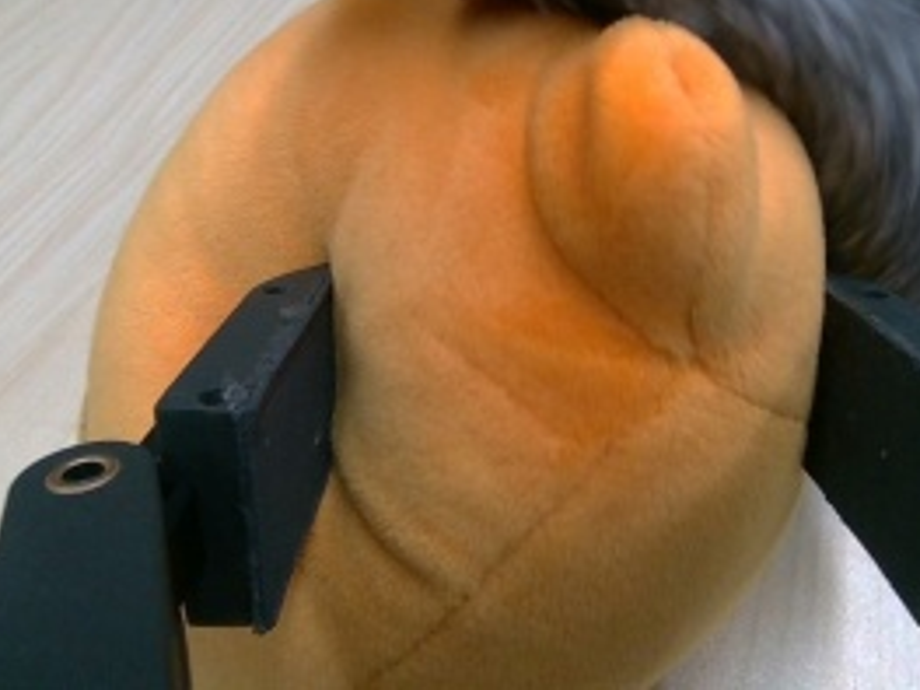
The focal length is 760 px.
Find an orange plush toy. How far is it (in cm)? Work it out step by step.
Position in the image: (536, 176)
Opposite edges: (103, 302), (808, 385)
Apparent size = sqrt((808 - 103)^2 + (385 - 302)^2) = 710 px
Physical size: about 9.1 cm
Distance = focal length * physical size / apparent size = 760 * 9.1 / 710 = 9.7 cm
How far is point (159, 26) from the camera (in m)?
0.355
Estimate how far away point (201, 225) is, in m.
0.100
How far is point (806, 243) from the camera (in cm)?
8.1
